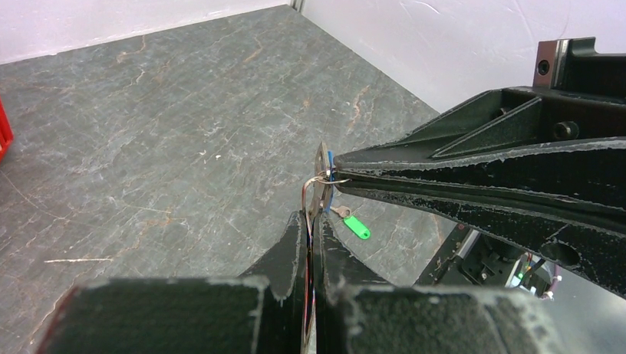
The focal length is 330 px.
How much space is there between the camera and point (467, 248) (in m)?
0.54

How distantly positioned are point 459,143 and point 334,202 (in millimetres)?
418

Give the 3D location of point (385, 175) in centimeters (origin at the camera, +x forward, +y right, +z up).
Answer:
(12.1, 2.7, 0.1)

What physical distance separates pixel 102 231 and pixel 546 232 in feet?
1.52

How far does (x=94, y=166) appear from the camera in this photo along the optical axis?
0.47 m

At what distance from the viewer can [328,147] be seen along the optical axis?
61.2cm

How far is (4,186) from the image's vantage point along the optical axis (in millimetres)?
419

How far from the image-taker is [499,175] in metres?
0.10

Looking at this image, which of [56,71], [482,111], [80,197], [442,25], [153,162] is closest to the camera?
[482,111]

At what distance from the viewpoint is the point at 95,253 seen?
39.7 centimetres

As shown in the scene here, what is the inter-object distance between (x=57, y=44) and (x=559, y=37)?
0.91m

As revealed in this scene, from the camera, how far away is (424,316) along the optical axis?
32 millimetres

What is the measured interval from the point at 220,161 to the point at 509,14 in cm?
62.1

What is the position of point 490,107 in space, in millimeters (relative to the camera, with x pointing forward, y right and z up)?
(141, 76, 30)

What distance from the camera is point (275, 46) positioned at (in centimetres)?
78.0

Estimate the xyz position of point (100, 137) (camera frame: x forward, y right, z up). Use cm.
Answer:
(50.1, -32.1, 6.0)

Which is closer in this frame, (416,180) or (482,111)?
(416,180)

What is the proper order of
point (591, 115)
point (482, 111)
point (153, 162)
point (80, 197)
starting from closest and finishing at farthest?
point (591, 115) < point (482, 111) < point (80, 197) < point (153, 162)

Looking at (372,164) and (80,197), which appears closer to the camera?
(372,164)

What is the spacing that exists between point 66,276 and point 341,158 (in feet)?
1.29

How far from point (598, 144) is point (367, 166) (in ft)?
0.22

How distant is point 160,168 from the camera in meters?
0.49
